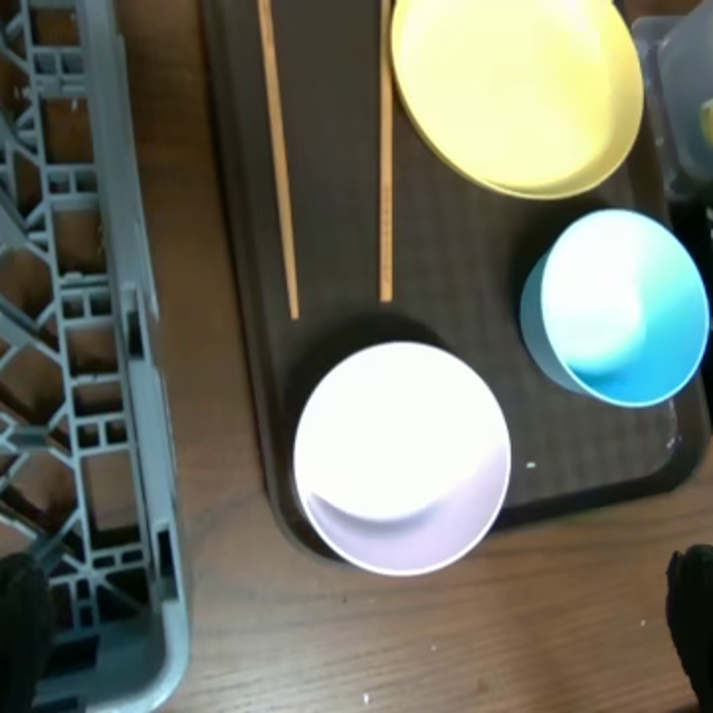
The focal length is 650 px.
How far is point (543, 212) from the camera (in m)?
0.429
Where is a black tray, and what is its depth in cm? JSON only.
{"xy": [599, 454], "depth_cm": 41.7}
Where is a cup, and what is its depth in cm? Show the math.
Position in the image: (612, 313)
Edge pixels: (589, 394), (647, 219)
Apparent size = √((647 − 589)² + (394 − 219)²) = 184 px
True size ≈ 11.5 cm
Depth = focal length × true size ÷ apparent size = 650 × 11.5 ÷ 184 = 40.6 cm
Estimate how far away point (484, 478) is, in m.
0.354
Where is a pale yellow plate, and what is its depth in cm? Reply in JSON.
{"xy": [515, 68], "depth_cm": 43.5}
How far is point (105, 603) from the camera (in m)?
0.317
